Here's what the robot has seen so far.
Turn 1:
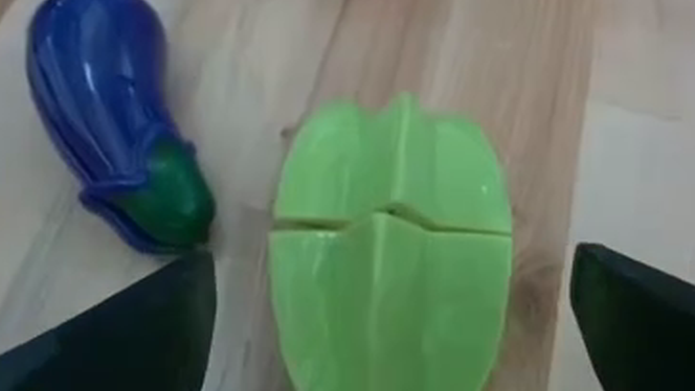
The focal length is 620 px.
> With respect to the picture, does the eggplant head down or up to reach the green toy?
down
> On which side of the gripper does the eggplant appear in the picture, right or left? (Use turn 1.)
left
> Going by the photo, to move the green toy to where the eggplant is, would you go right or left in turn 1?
left
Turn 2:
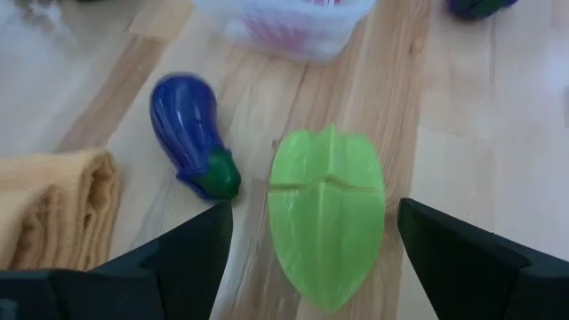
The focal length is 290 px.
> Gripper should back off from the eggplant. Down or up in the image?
down
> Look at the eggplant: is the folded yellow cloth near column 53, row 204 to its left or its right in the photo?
left
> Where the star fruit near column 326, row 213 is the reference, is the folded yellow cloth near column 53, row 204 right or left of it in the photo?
left
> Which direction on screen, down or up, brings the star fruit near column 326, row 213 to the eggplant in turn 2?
up
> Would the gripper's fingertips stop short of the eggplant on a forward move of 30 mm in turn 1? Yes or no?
yes
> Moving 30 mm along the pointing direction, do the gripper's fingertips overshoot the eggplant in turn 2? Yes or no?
no
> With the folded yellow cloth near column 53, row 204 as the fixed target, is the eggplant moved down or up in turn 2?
down
